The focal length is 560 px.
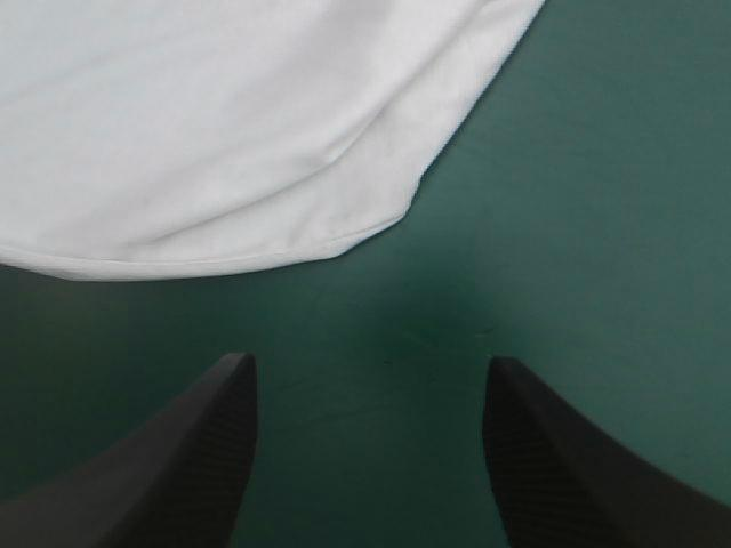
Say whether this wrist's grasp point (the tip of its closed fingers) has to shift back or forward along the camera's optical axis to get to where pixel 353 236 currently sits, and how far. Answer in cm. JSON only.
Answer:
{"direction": "forward", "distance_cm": 11.5}

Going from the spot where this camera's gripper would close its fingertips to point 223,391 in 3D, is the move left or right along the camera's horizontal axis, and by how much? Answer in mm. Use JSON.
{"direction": "left", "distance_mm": 26}

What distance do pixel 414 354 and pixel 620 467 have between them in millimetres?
165

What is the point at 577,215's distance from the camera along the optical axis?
0.781 ft

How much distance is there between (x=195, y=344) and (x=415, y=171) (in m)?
0.124

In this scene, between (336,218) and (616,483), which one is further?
(336,218)

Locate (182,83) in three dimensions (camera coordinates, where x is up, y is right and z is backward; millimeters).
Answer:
(75, -83, -260)

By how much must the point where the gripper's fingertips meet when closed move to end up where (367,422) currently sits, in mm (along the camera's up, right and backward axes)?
(-43, 0, -119)

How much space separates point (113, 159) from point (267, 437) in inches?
5.76

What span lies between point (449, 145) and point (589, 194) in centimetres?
6.2

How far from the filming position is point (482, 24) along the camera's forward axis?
0.238 meters

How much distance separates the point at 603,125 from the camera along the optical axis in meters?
0.240

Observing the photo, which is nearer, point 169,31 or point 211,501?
point 211,501

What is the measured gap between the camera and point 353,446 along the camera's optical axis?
0.242 meters

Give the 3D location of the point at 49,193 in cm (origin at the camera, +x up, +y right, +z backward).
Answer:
(2.5, -14.7, -26.6)

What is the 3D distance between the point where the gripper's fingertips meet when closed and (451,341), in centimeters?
12.4

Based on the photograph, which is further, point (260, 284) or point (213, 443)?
point (260, 284)

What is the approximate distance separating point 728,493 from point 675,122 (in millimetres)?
150

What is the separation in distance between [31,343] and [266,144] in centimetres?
14.5

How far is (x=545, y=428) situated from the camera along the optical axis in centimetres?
8.9

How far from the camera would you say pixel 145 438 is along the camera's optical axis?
84 millimetres

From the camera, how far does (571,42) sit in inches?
9.67

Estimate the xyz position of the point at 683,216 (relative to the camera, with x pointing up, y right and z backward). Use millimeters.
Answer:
(13, 130, -232)

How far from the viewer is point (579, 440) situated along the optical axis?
3.39 inches

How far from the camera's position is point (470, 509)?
234 millimetres
